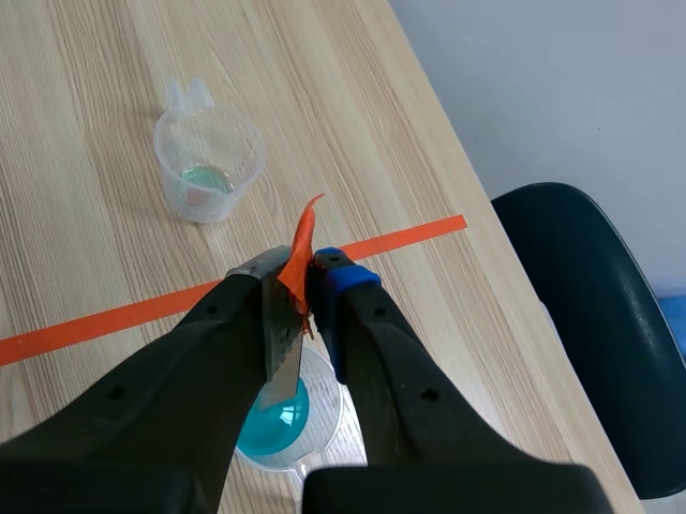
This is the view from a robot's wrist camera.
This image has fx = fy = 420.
Question: closer one? the spot at (x=632, y=213) / the spot at (x=253, y=60)
Answer: spot at (x=253, y=60)

Question: How far does the spot at (x=507, y=305) sit from the spot at (x=253, y=60)? I need it in cm. Digits only.
Answer: 45.9

Question: Pick the nearer of the spot at (x=323, y=383) and the spot at (x=598, y=420).
Answer: spot at (x=323, y=383)

Question: please estimate depth for the spot at (x=252, y=90)
I need it in cm. Digits only.
Answer: 51.3

Question: Which one is farther, camera-wise: the spot at (x=71, y=182) or the spot at (x=507, y=305)?
Answer: spot at (x=507, y=305)

